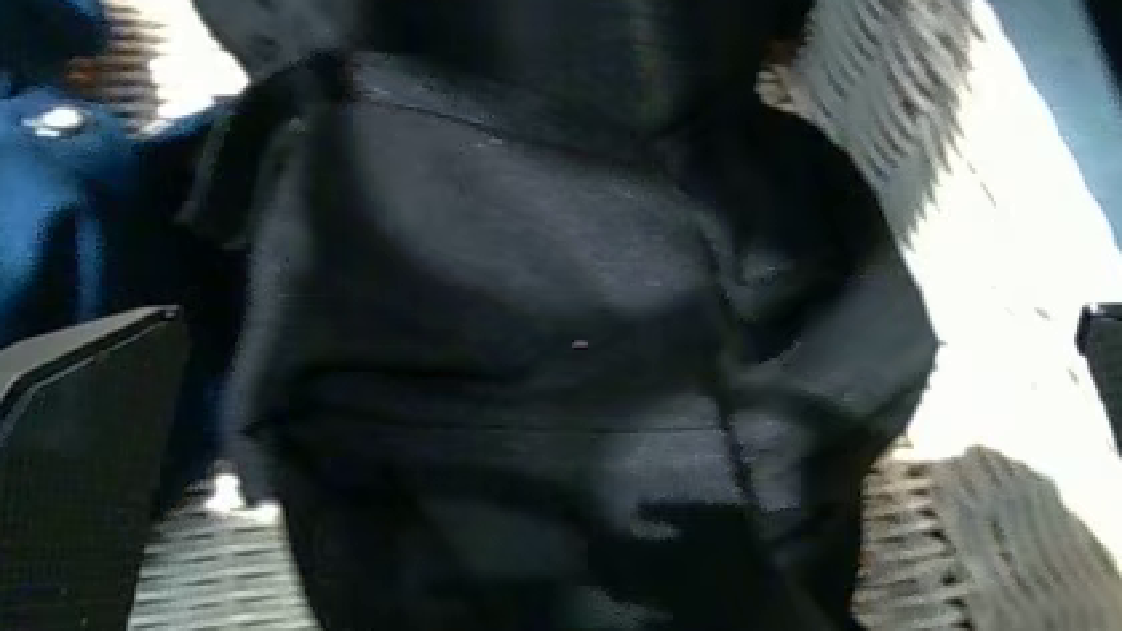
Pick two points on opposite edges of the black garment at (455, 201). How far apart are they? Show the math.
Physical span ≈ 13.7 cm
Opposite edges: (227, 234), (832, 147)
Apparent span = √((832 − 227)² + (234 − 147)²) = 611 px
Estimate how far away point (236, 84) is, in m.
0.289
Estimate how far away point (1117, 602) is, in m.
0.186
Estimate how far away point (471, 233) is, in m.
0.203
